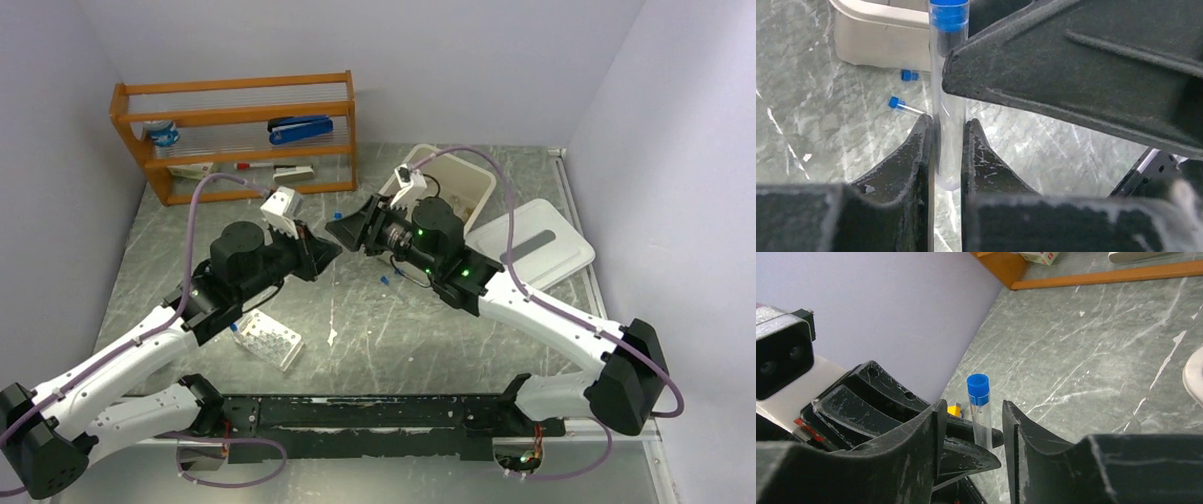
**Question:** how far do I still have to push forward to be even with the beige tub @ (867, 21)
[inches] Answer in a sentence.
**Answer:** In the pointing direction, the distance still to close between the jaws and the beige tub @ (867, 21) is 6.0 in.

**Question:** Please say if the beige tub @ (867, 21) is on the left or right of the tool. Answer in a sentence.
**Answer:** To reach the beige tub @ (867, 21), the hand has to go left.

